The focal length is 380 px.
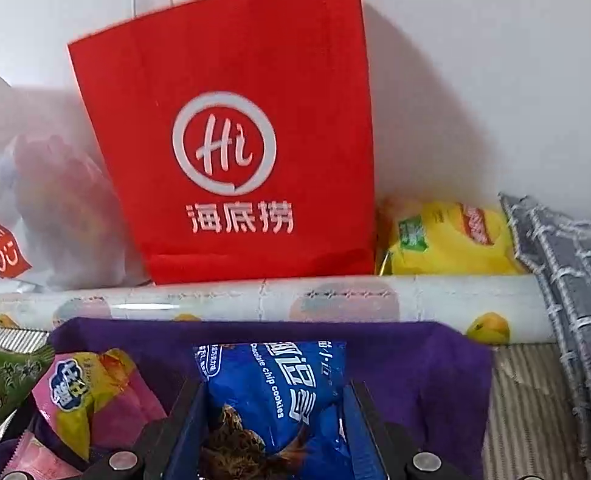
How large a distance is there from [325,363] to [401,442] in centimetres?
4.0

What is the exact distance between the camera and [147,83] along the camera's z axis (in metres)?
0.25

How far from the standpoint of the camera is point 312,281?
300 mm

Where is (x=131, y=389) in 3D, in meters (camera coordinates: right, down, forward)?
(-0.117, 0.104, 0.232)

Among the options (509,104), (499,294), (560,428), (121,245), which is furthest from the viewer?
(121,245)

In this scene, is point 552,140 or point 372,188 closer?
point 372,188

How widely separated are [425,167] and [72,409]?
15.28 inches

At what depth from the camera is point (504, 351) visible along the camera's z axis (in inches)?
10.62

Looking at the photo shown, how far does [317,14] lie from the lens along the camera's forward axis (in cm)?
20.8

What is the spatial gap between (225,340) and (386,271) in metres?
0.15

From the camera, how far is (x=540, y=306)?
0.850ft

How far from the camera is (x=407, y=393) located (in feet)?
0.78

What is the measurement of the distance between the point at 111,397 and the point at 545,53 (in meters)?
0.48

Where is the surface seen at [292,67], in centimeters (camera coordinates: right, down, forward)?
(-0.1, -11.7, 23.4)

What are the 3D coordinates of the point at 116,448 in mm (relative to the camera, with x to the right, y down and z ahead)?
(-121, 137, 203)

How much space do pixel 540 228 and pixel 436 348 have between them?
0.13m

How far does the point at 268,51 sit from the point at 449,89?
0.638 feet

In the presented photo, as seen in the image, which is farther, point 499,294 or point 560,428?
point 499,294

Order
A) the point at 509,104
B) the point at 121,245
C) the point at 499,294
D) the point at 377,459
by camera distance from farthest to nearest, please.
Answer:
the point at 121,245
the point at 509,104
the point at 499,294
the point at 377,459

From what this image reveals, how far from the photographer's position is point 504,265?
1.031 feet

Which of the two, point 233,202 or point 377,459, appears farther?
point 233,202

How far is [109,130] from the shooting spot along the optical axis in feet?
0.91

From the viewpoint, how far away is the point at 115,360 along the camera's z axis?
0.837 ft
